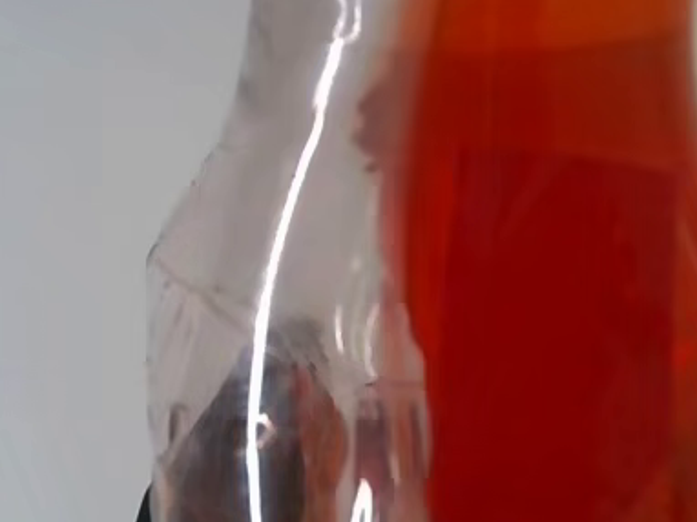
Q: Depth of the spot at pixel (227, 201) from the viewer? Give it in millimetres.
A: 226 mm
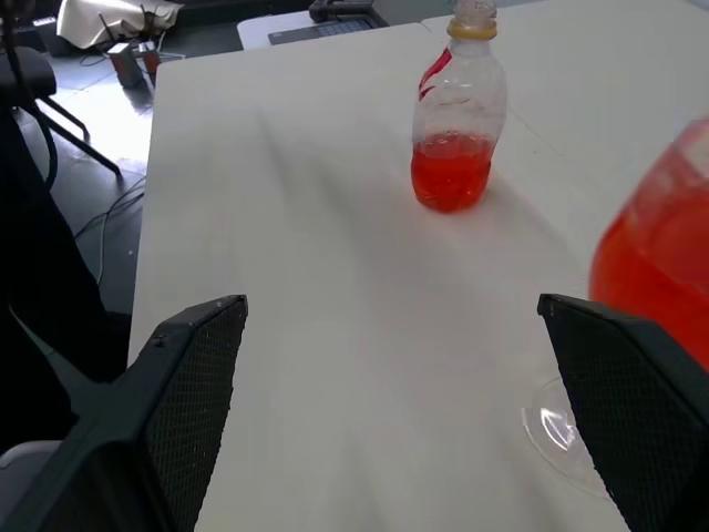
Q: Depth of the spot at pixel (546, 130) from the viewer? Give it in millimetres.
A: 444 mm
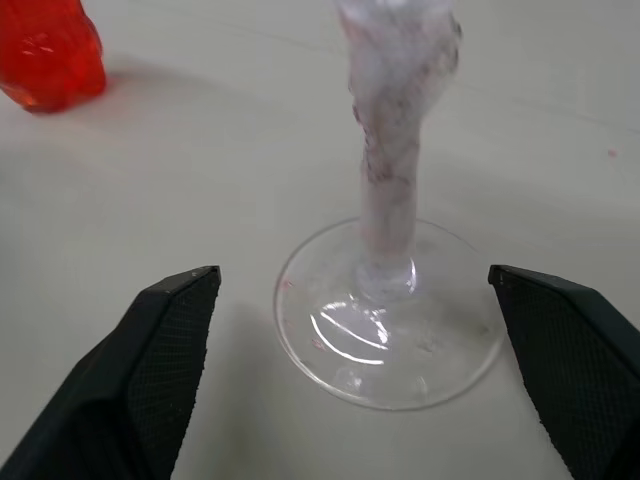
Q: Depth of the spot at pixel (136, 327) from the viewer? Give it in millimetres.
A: 66 mm
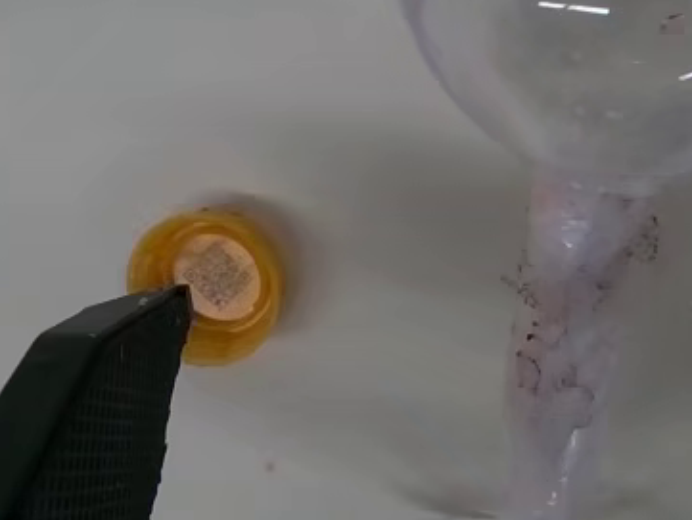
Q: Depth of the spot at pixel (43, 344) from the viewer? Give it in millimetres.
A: 77 mm
